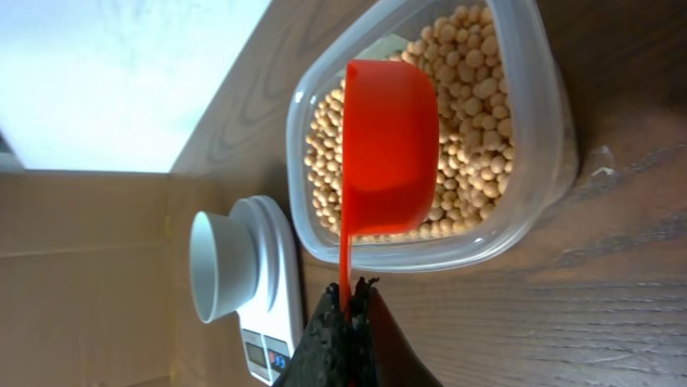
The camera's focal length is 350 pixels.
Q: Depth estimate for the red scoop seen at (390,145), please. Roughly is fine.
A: approximately 4 inches
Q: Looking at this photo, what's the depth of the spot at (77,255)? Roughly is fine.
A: approximately 38 inches
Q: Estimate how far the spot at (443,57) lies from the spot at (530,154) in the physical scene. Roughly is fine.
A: approximately 3 inches
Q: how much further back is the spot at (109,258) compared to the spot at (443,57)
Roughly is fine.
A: approximately 34 inches
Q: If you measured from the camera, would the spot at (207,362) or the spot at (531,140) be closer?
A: the spot at (531,140)
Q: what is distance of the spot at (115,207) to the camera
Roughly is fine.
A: approximately 41 inches
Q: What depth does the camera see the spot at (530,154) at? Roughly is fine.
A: approximately 4 inches
